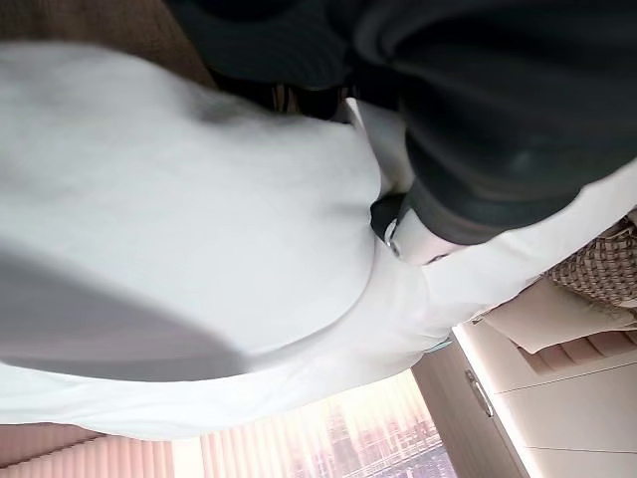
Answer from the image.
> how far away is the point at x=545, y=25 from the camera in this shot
106 millimetres.
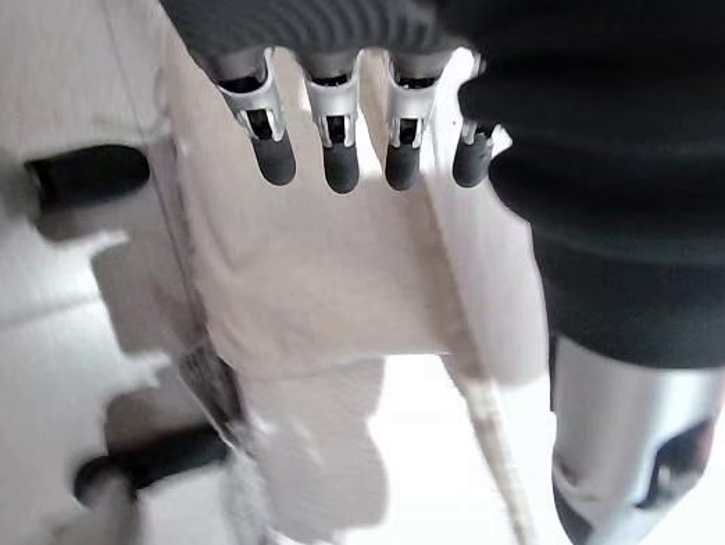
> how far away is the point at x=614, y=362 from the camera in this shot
119 millimetres.
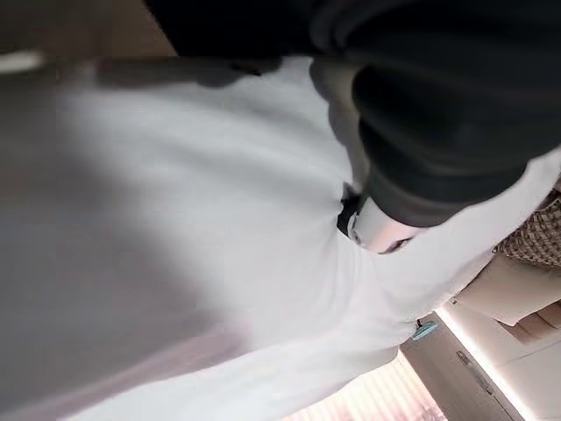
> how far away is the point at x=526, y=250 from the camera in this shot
1011 millimetres.
